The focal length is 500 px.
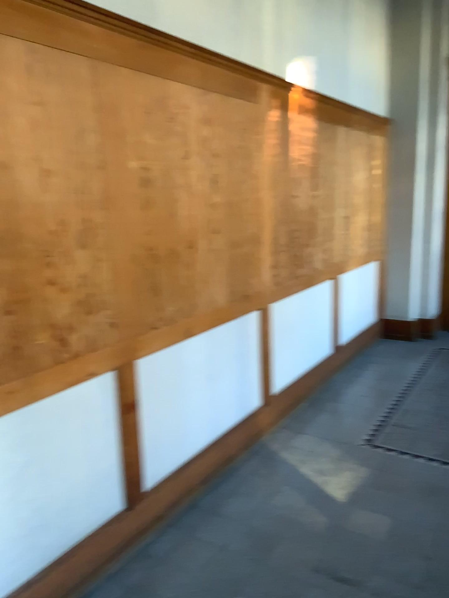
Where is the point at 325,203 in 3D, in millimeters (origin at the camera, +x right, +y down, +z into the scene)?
(799, -703, 3922)

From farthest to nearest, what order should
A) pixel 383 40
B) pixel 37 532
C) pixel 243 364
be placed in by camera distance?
pixel 383 40
pixel 243 364
pixel 37 532

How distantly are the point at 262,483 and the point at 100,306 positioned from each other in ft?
4.67

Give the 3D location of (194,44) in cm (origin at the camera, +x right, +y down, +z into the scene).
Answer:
(-14, -117, 235)

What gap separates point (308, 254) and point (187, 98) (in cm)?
172

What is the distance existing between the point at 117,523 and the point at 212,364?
0.96 metres

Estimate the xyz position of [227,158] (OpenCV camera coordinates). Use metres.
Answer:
(0.02, -0.72, 2.70)

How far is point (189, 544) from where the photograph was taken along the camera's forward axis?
2.27m

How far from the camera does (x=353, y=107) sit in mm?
4281

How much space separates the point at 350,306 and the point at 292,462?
211 cm

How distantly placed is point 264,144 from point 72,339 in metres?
1.77

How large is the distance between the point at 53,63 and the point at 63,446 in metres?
1.40

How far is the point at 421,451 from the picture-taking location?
3.03 meters

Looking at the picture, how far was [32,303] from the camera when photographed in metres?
1.72

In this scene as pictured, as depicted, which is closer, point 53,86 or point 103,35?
point 53,86

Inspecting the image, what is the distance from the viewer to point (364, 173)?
4.70 metres

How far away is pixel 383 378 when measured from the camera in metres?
4.21

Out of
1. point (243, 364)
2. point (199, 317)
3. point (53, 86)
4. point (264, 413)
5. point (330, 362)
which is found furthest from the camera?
point (330, 362)

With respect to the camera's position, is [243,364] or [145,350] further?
[243,364]

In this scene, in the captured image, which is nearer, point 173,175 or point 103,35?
point 103,35

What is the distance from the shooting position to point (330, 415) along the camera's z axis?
11.6 feet

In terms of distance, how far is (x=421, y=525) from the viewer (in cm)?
235

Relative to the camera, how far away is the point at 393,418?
3.47 meters
